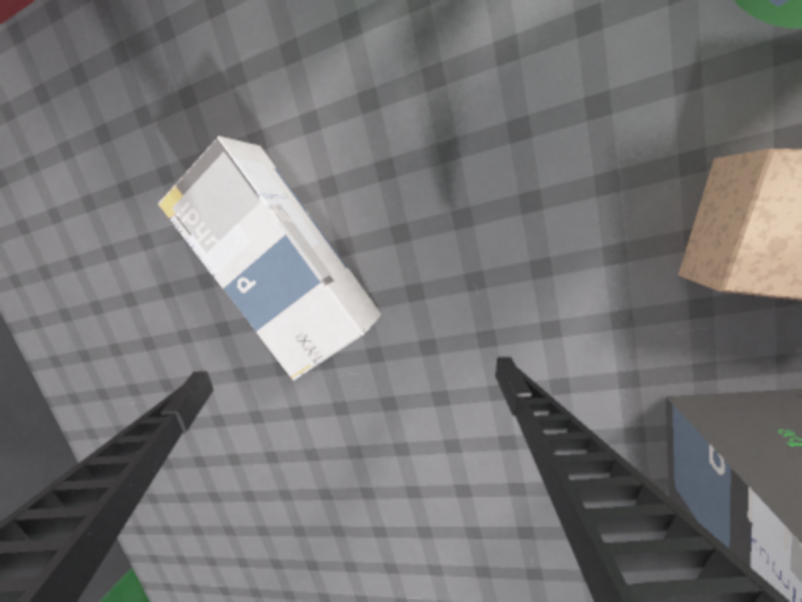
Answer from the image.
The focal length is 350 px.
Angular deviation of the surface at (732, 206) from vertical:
0 deg
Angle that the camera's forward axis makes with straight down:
21 deg
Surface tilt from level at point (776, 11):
85 deg
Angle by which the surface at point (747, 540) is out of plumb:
0 deg
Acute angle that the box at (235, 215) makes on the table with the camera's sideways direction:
54 deg
